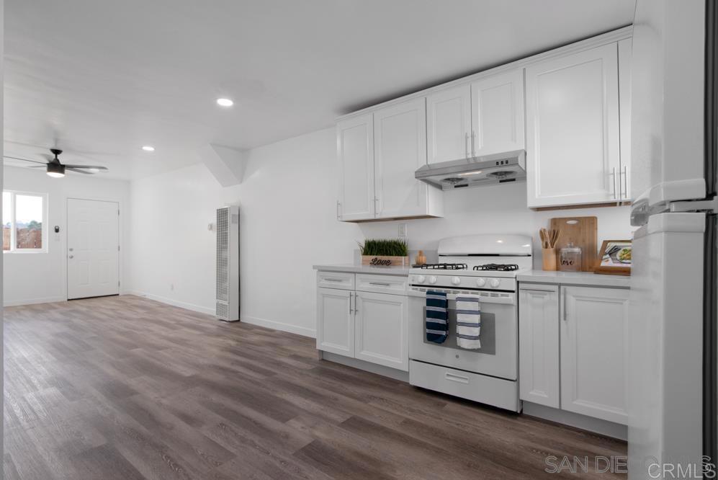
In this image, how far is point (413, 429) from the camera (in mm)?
2197

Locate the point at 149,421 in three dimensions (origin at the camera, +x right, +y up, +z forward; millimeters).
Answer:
(-1391, -1202, 2307)

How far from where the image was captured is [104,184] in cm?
765

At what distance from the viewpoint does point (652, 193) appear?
0.58 m

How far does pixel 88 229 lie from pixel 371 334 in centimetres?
740

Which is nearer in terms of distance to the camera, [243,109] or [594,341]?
[594,341]

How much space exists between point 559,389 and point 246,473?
1.91 m

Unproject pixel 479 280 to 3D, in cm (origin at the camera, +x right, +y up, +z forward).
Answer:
(85, -28, 245)

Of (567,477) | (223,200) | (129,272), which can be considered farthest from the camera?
(129,272)

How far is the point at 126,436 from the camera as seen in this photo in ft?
6.99

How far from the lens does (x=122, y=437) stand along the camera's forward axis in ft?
6.95

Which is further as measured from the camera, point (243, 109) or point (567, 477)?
point (243, 109)

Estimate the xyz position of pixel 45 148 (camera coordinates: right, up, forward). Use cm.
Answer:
(-472, 137, 523)

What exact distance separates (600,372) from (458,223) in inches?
63.4

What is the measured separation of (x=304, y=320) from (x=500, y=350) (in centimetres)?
269

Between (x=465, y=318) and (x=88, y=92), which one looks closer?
(x=465, y=318)

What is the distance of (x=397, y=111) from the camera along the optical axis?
325 centimetres

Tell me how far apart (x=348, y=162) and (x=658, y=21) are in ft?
10.3

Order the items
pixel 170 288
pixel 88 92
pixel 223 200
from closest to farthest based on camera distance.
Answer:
1. pixel 88 92
2. pixel 223 200
3. pixel 170 288

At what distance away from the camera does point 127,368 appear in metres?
3.28

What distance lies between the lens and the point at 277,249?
4.86 meters

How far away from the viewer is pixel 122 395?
2.71 m

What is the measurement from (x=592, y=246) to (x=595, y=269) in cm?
26
